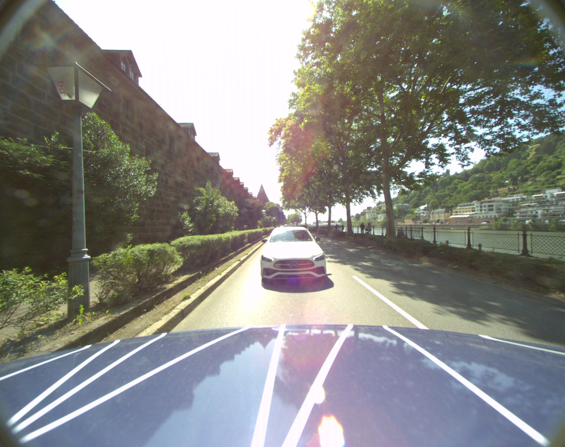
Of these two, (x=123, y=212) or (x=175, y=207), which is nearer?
(x=123, y=212)

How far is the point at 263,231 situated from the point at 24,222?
1939 centimetres

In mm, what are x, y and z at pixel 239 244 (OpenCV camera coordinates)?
(-2405, 1044, 10923)

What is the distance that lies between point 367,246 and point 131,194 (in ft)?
46.3

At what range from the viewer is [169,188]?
1380cm

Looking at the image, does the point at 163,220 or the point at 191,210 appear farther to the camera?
the point at 191,210

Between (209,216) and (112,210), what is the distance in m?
7.17

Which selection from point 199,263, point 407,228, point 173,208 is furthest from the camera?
point 407,228

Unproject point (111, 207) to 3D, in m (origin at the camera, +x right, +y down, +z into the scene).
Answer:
(-6.26, -0.68, 7.23)

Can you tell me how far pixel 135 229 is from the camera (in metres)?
10.6

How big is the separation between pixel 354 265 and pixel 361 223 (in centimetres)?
1843

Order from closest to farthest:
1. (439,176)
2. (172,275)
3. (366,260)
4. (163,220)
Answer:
(172,275)
(366,260)
(163,220)
(439,176)

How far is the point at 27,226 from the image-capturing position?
15.6 feet

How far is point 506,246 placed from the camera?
909 cm

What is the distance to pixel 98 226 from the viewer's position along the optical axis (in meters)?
6.49

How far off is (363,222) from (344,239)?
6158 millimetres

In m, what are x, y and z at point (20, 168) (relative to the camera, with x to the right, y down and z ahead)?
(-6.06, -1.32, 4.57)

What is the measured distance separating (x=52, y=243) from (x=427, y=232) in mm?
18521

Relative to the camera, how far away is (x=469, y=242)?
10.8m

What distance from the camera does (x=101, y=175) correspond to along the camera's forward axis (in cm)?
651

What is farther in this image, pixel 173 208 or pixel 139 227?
pixel 173 208

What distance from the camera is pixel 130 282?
3.31m

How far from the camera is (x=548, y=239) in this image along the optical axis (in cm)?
756
